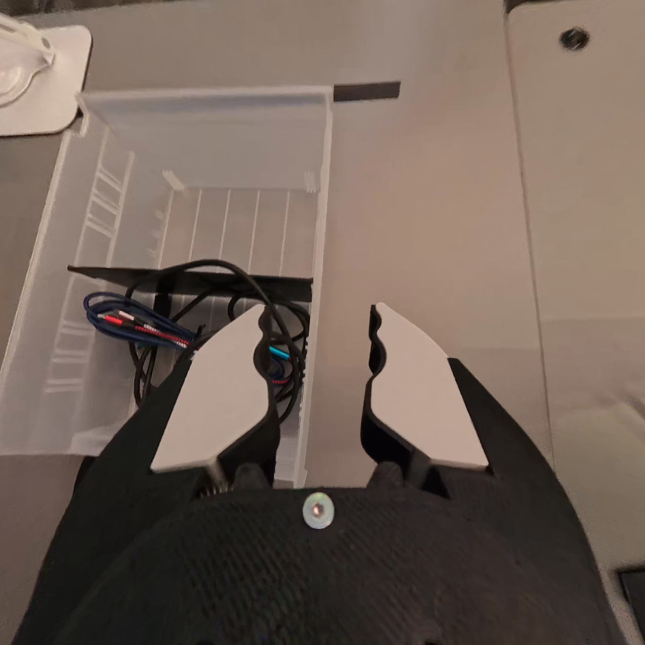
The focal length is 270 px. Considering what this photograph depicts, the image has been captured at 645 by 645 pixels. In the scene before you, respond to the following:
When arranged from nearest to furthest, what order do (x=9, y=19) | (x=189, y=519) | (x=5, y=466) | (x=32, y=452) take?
(x=189, y=519) < (x=32, y=452) < (x=5, y=466) < (x=9, y=19)

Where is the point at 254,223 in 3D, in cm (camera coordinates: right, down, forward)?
(-7.6, -10.9, 29.9)

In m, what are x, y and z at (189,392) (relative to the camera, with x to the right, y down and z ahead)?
(-0.039, 0.021, 0.080)

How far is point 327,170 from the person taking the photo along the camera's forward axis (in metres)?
0.191

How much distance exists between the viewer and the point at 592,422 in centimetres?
26.3

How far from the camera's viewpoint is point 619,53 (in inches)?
12.86

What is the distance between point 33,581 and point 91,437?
169 millimetres

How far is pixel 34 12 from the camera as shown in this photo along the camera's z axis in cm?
144.3

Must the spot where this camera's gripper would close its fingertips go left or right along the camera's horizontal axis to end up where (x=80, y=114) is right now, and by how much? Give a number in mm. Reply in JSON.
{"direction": "left", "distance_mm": 310}

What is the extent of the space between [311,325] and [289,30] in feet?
1.338

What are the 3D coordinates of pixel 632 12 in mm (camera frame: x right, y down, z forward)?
(385, -385, 336)

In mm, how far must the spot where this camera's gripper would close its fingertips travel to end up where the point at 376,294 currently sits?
143

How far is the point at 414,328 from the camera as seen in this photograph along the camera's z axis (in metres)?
0.108

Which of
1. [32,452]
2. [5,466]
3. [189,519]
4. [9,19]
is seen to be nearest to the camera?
[189,519]

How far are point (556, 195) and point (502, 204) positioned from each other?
0.083 meters

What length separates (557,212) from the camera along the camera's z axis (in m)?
0.299

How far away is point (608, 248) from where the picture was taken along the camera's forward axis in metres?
0.288

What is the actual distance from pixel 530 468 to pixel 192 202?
14.20 inches

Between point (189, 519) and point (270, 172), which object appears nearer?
point (189, 519)

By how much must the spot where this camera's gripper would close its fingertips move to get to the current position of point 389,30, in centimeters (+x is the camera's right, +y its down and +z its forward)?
(8.3, -34.7, 18.3)

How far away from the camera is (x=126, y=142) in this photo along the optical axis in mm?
257

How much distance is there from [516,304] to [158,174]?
393mm

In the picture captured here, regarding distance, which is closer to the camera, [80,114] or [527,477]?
[527,477]

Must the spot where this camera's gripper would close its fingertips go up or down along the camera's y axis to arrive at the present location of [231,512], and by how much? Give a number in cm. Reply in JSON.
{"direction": "down", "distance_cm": 4.2}

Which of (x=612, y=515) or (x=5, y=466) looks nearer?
(x=612, y=515)

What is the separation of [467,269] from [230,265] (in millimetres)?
225

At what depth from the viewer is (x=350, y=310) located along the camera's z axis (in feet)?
0.900
